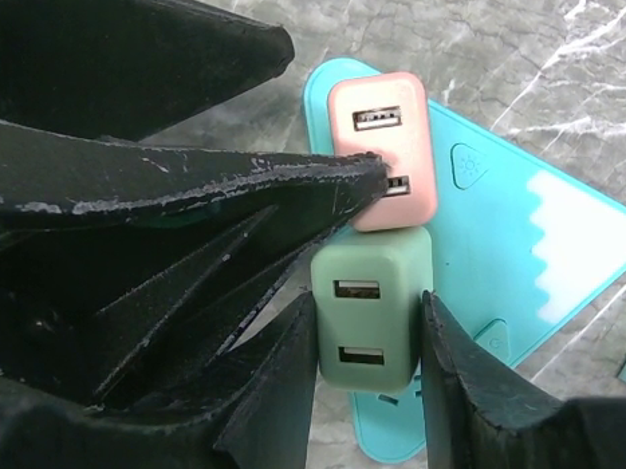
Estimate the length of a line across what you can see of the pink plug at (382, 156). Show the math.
Real size ≈ 3.9 cm
Opposite edges: (374, 77), (391, 228)
Size in pixels = √((391 − 374)² + (228 − 77)²) = 152 px
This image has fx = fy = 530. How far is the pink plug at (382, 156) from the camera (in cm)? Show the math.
Depth = focal length × real size / size in pixels = 530 × 3.9 / 152 = 13.6 cm
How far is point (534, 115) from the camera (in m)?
0.231
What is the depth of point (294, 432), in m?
0.116
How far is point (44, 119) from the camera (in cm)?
13.2
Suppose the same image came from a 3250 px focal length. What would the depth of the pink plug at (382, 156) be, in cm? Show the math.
Depth = focal length × real size / size in pixels = 3250 × 3.9 / 152 = 83.4 cm
